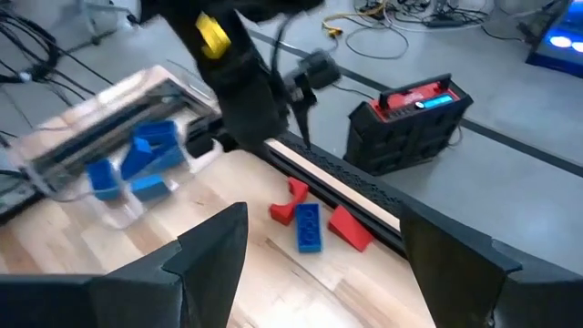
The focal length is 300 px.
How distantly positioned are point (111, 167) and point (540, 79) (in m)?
2.464

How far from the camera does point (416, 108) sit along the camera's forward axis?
3.958 ft

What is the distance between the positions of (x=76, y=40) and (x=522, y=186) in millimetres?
3221

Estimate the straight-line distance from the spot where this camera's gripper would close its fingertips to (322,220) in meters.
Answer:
0.321

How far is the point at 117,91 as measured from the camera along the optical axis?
0.612 m

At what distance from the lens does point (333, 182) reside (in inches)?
18.18

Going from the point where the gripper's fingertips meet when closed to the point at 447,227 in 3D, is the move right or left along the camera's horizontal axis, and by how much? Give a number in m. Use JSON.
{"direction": "right", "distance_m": 0.032}

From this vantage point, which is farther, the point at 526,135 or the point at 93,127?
the point at 526,135

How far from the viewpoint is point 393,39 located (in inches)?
89.05

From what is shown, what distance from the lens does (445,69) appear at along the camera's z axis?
2.017 meters

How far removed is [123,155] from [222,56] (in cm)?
35.3

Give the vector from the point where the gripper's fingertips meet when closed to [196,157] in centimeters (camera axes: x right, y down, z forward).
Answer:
(-11.8, -2.7, 20.8)

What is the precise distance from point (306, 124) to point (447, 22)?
8.519ft

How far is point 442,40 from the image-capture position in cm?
224.3

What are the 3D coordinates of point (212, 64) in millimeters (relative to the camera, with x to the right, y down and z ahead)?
(-73, -88, 256)

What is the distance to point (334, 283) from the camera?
0.372 metres

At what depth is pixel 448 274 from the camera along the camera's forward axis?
0.076 m

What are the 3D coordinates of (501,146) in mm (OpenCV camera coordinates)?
(1121, -103, 1587)

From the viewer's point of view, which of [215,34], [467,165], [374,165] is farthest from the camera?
[467,165]

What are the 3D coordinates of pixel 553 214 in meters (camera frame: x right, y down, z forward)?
(1.181, 0.226, 1.332)

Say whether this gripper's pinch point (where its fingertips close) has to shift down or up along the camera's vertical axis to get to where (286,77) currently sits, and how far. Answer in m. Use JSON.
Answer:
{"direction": "up", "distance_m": 0.110}

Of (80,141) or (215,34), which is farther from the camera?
(80,141)

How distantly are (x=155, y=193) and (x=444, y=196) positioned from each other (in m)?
1.346

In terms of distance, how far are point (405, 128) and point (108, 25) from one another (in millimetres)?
2612

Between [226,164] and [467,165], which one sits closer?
[226,164]

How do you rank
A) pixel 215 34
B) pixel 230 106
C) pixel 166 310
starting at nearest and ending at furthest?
pixel 166 310, pixel 215 34, pixel 230 106

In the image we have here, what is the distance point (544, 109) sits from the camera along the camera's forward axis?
174.6 cm
